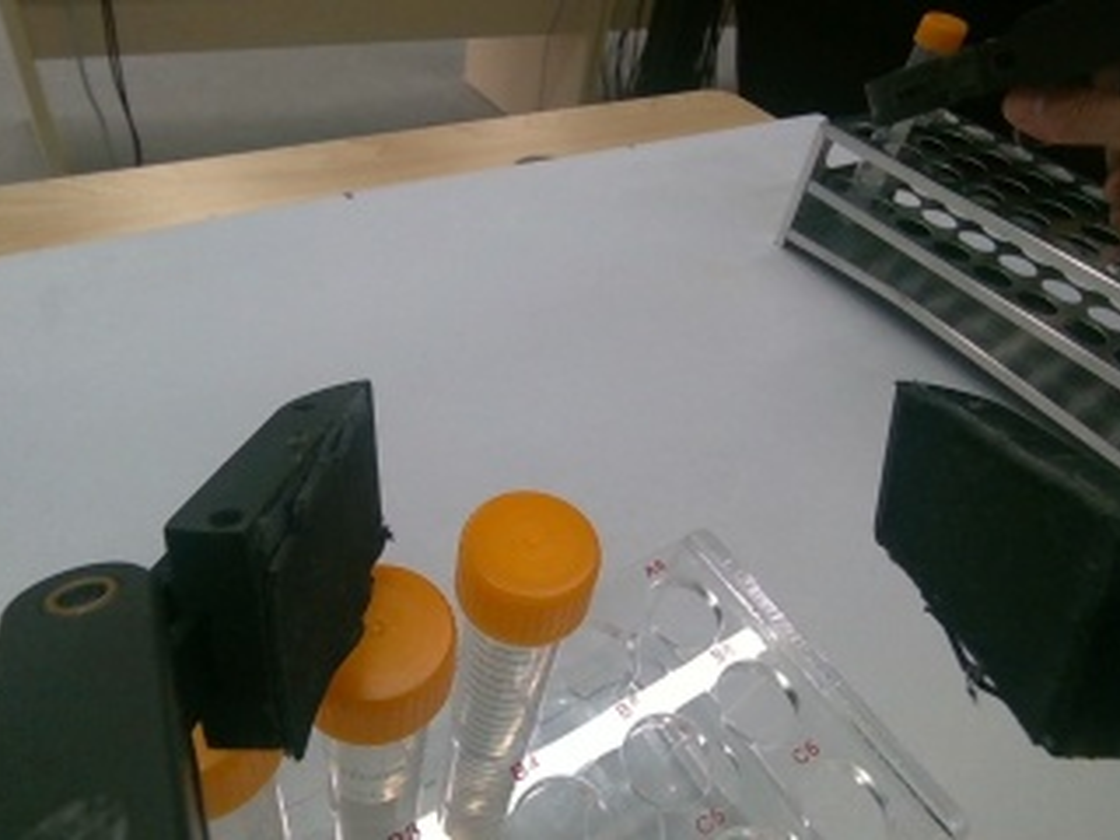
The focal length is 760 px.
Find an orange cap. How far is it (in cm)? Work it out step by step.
Position in the image: (530, 540)
Edges: (512, 640), (541, 496)
Span in the image = sqrt((541 - 512)^2 + (640 - 496)^2) = 147 px
Real span ≈ 2.2 cm
Distance from the camera = focal length * real span / span in the image = 760 * 2.2 / 147 = 11.4 cm
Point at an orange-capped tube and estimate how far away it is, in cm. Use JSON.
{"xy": [390, 684], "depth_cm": 8.5}
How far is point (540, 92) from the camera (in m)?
1.858
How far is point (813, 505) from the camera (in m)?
0.294
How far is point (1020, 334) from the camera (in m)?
0.355
